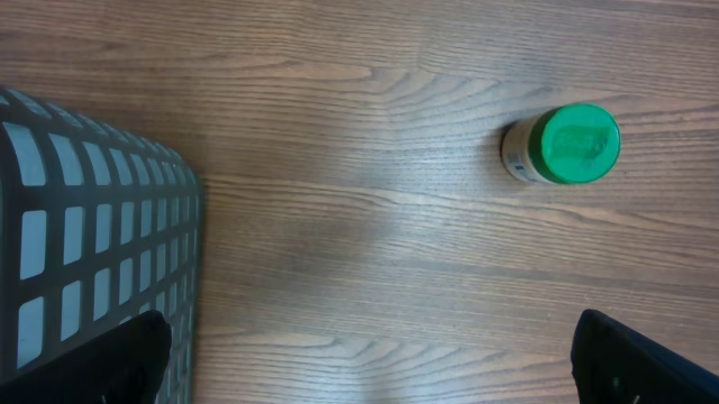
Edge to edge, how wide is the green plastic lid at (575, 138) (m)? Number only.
0.070
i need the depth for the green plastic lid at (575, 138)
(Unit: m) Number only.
0.293
